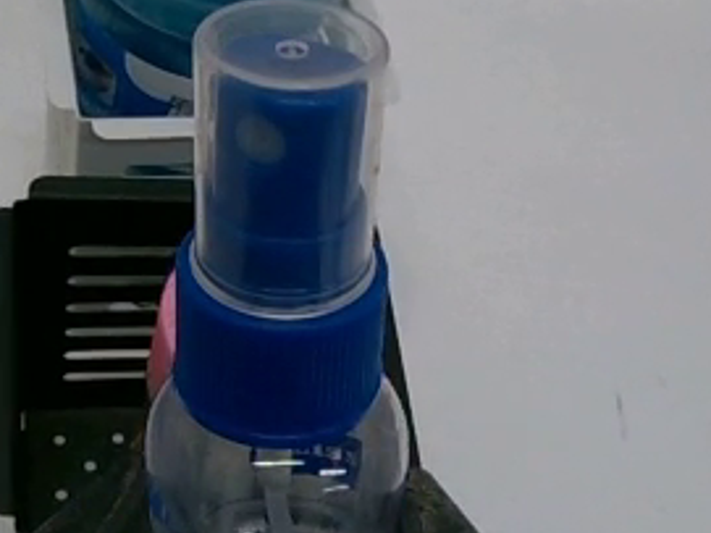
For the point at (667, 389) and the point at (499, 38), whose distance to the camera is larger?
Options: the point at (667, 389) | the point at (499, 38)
the point at (499, 38)
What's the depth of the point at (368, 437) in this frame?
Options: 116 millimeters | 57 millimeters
116 millimeters
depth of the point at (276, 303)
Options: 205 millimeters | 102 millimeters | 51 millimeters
102 millimeters
